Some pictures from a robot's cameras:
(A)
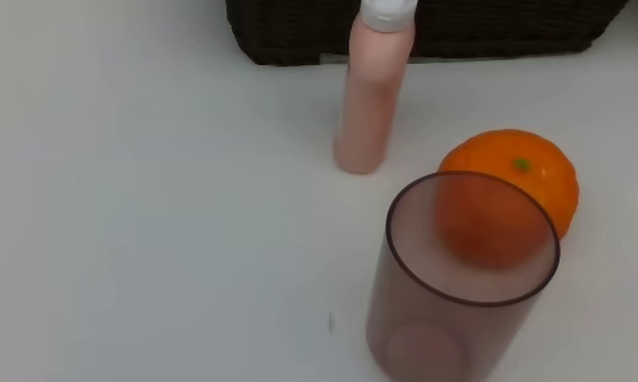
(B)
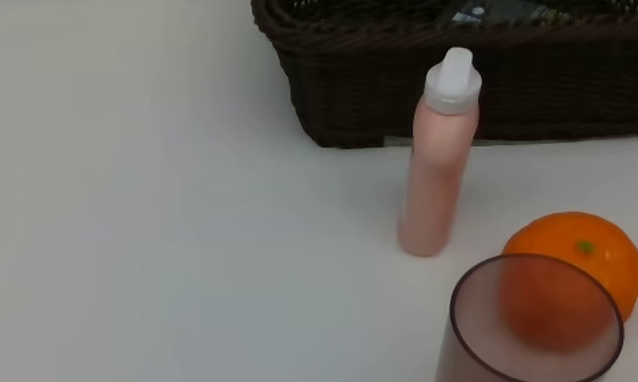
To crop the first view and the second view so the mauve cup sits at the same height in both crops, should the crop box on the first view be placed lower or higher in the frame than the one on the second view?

Higher

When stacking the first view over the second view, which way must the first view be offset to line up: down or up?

Down

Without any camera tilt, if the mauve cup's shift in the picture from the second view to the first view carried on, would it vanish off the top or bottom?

Top

